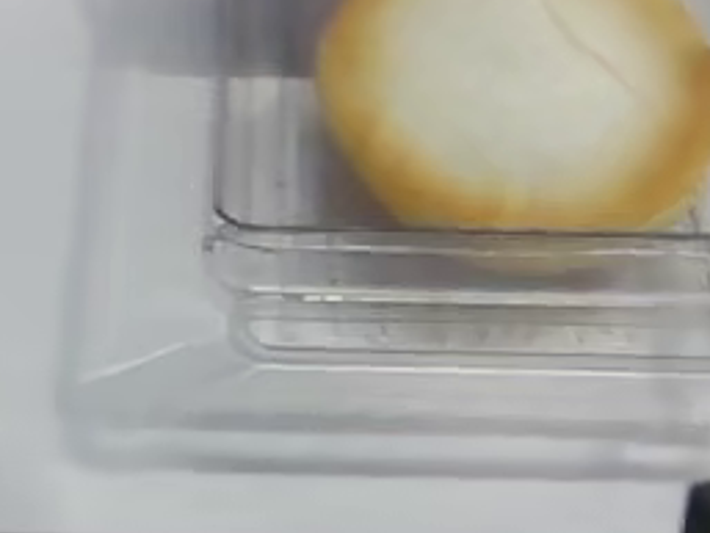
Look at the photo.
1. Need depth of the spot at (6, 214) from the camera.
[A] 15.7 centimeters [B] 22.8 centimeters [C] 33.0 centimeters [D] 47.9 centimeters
[C] 33.0 centimeters
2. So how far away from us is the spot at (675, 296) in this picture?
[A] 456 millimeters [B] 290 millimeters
[B] 290 millimeters
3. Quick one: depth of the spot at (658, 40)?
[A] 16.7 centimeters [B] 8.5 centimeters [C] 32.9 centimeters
[C] 32.9 centimeters
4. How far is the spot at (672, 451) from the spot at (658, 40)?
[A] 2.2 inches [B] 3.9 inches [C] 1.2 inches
[B] 3.9 inches
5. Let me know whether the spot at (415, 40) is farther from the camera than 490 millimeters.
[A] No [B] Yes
[A] No
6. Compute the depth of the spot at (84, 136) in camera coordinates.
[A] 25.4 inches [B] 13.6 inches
[B] 13.6 inches
